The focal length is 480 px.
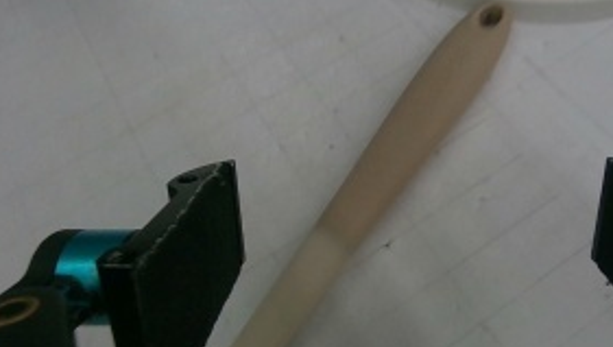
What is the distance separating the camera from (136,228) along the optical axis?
0.605 feet

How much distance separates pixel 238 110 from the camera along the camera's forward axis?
198 millimetres

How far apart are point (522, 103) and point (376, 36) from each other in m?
0.068

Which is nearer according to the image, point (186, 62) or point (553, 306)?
point (553, 306)

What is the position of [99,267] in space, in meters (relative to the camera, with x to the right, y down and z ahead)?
(-0.028, 0.013, 0.069)

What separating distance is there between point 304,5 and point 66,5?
116mm

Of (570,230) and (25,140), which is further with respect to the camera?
(25,140)

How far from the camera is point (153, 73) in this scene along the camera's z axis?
21.4 cm

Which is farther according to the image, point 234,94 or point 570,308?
point 234,94

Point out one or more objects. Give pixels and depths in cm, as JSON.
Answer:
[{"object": "handle", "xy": [387, 169], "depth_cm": 16.4}]

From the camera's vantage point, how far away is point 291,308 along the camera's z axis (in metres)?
0.157

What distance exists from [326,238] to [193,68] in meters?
0.099

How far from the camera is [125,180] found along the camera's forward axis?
0.194m

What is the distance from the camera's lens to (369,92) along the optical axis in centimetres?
19.0

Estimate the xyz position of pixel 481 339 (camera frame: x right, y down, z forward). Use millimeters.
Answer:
(56, 53, 145)

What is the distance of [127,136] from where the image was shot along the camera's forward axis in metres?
0.202

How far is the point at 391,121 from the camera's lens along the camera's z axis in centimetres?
17.1
